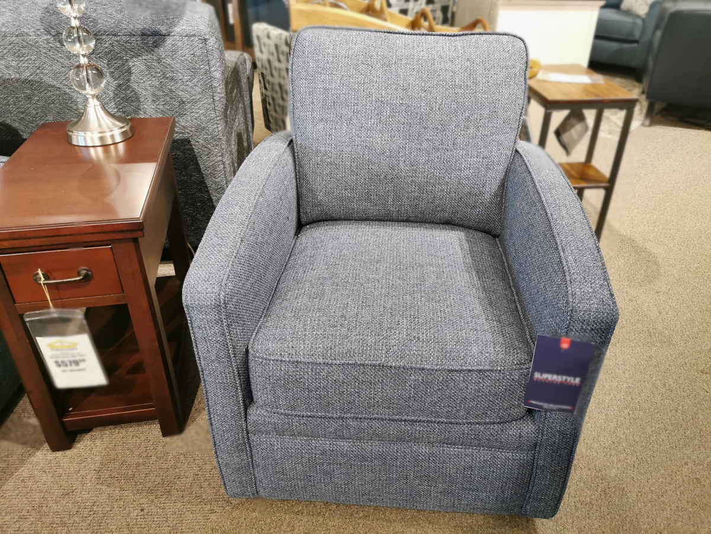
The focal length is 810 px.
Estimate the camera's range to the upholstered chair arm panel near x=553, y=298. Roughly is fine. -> 1.48 m.
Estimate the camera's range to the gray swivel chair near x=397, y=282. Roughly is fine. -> 1.68 m.
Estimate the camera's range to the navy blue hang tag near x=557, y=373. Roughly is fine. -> 1.40 m.
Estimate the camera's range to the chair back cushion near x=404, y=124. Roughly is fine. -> 1.83 m.
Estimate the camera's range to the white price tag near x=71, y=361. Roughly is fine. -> 1.49 m.
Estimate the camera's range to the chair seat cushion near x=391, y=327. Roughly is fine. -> 1.55 m.
